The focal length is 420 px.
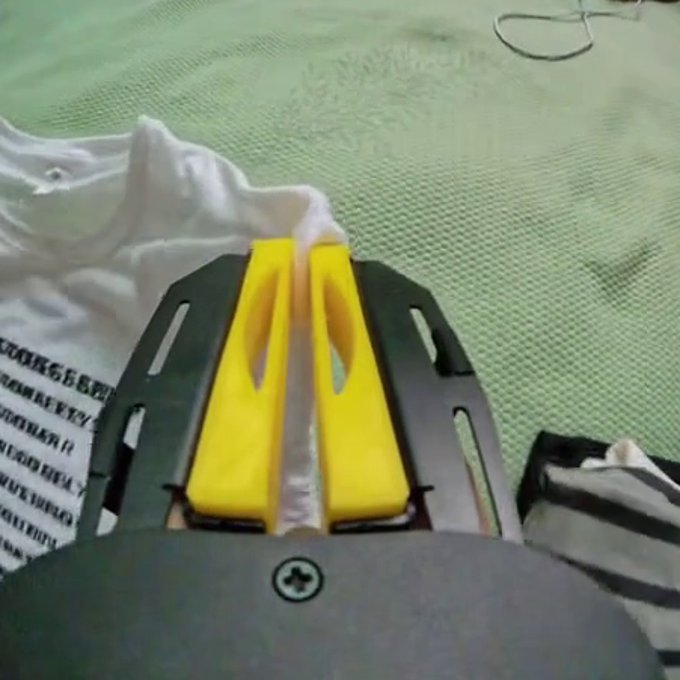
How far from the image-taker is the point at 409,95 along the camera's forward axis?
0.433 metres

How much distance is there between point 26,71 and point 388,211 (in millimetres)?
550

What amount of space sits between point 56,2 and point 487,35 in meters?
0.726

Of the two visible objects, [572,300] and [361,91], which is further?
[361,91]

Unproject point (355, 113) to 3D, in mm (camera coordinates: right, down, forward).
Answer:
(19, -246, 417)

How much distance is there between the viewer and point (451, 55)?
0.461 metres

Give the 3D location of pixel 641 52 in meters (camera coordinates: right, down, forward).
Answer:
(0.534, -0.457, 0.499)

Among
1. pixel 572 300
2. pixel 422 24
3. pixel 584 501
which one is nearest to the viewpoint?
pixel 584 501

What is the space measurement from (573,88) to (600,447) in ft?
1.525

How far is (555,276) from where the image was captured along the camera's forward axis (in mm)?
372

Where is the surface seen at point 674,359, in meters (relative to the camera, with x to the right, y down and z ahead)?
(0.339, 0.036, 0.356)

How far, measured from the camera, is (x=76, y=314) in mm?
334

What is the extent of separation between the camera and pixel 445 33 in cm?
47.5

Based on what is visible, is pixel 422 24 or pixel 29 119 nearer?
pixel 29 119

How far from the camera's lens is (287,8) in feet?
1.557

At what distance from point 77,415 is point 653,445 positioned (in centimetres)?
51.3

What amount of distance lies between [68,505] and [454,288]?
383 mm

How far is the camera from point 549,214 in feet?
1.287

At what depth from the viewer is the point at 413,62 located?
453mm

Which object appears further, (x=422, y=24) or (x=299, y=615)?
(x=422, y=24)

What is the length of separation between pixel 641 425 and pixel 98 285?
0.510 meters

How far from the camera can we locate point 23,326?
0.330 meters

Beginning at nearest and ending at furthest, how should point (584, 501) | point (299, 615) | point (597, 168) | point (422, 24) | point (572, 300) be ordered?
point (299, 615) → point (584, 501) → point (572, 300) → point (597, 168) → point (422, 24)
